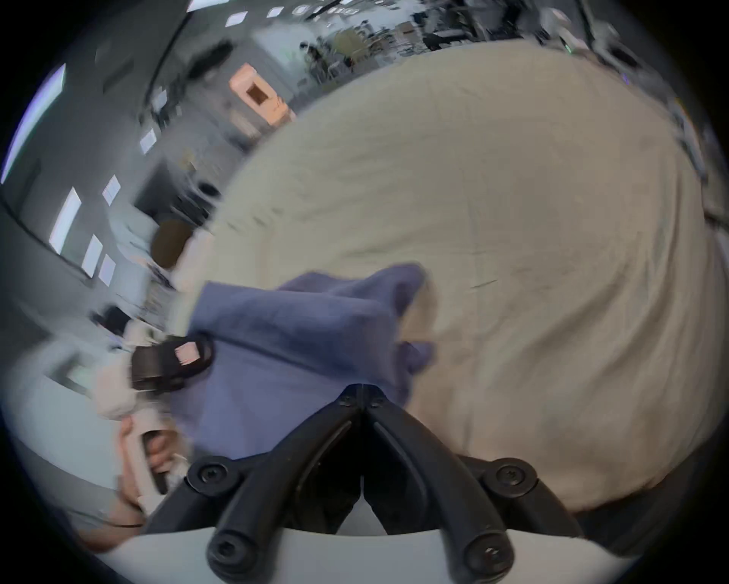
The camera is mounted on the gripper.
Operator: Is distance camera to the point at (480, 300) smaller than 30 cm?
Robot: yes
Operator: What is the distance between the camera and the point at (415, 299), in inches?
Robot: approximately 6.1 in
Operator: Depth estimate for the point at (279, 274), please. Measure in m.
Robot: approximately 0.271 m
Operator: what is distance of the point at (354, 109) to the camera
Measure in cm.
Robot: approximately 38.1 cm
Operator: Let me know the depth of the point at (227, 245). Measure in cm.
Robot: approximately 48.2 cm
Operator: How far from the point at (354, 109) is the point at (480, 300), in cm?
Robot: approximately 50.5 cm
